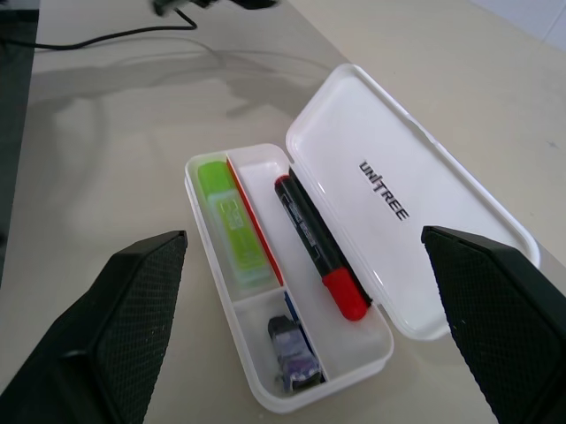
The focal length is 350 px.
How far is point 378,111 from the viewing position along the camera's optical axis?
23.8cm

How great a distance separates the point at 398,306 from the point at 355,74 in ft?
0.552

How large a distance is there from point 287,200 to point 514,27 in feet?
1.932

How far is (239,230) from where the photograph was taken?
24.2 centimetres

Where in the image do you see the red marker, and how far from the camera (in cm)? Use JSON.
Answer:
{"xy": [320, 251], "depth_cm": 23.5}

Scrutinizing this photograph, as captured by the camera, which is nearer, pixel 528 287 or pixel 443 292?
pixel 528 287

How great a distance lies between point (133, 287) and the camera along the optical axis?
6.7cm

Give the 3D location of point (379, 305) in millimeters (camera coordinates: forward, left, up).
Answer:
(226, -65, -60)

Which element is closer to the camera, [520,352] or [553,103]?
[520,352]

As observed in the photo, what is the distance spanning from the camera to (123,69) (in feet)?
1.264

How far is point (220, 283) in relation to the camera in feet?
0.735

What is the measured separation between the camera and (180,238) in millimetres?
97

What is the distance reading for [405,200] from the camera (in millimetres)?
216

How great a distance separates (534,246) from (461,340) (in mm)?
110

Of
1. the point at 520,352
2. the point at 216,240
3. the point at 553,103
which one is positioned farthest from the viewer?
the point at 553,103

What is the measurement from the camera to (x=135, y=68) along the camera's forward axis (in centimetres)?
38.9

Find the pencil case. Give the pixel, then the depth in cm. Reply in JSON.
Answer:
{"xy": [355, 292], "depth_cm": 21.6}

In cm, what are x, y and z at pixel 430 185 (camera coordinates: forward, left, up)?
(20.4, -8.9, 1.5)

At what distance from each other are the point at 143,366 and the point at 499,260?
0.075 meters
